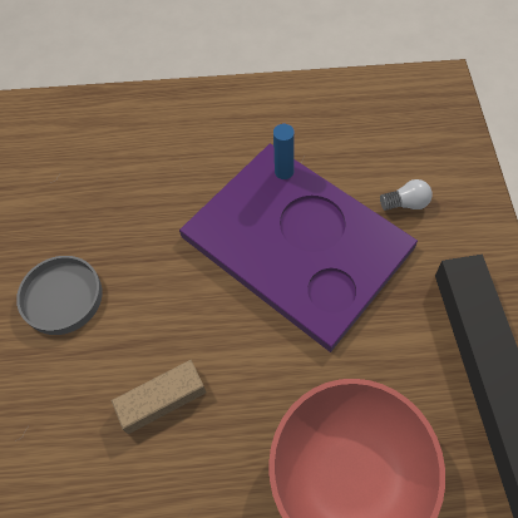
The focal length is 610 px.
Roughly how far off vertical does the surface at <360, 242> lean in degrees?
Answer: 90
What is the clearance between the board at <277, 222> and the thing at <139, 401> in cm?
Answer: 6
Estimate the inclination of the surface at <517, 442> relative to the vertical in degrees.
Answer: 90
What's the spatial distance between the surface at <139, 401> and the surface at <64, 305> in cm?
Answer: 9
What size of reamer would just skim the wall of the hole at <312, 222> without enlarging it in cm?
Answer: 5
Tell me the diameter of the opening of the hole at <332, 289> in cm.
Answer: 3
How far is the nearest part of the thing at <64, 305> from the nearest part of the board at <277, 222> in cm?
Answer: 6
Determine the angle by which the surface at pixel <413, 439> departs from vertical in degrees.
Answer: 35
